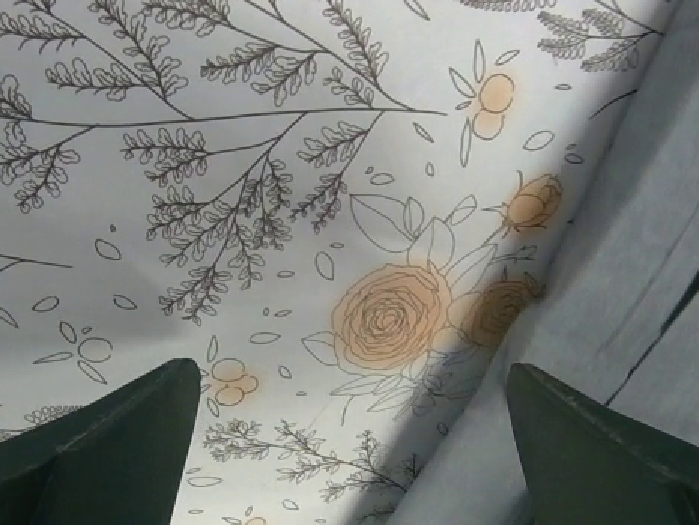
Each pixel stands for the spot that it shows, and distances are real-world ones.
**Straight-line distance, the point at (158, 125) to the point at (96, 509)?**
8.2cm

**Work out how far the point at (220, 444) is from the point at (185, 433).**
4.8cm

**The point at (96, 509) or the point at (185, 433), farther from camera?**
The point at (185, 433)

